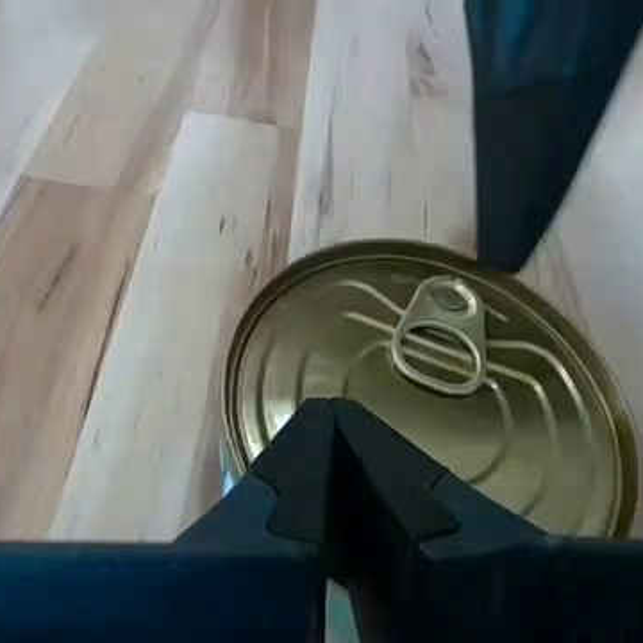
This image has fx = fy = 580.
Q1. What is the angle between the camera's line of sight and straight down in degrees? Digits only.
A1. 38

